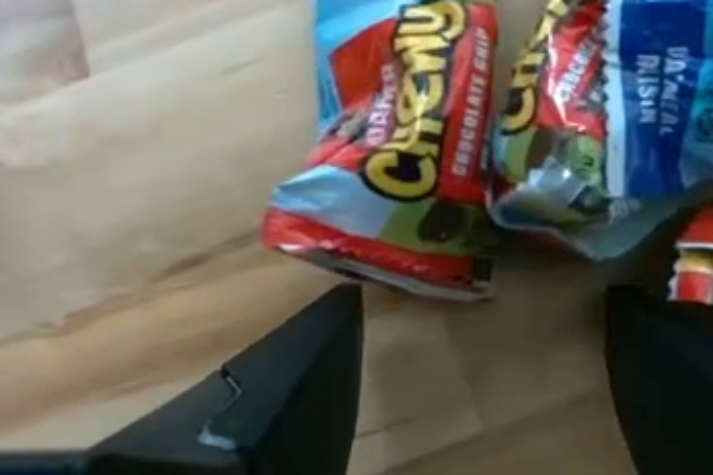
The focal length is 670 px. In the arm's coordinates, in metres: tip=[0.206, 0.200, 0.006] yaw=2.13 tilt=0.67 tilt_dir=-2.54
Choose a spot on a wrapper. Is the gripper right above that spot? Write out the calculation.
Wrapper: at (379, 212)
Spot straight below the gripper: (483, 316)
Error right in the image ≈ -0.016 m
Error up in the image ≈ 0.011 m
Image right, in the arm's axes = (cos(yaw), sin(yaw)) = (cos(2.13), sin(2.13)) = (-0.531, 0.848)
Image up, in the arm's axes = (-sin(yaw), cos(yaw)) = (-0.848, -0.531)
Move = error right × image right + error up × image up = -0.016 × (-0.531, 0.848) + 0.011 × (-0.848, -0.531) = (-0.001, -0.019) m
Goal = tip + move = (0.206, 0.200) + (-0.001, -0.019) = (0.205, 0.181) m
Distance to move = √((-0.001)² + (-0.019)²) = 0.019 m
Lined up (within 0.02 m)? 0.019 < 0.02, so yes
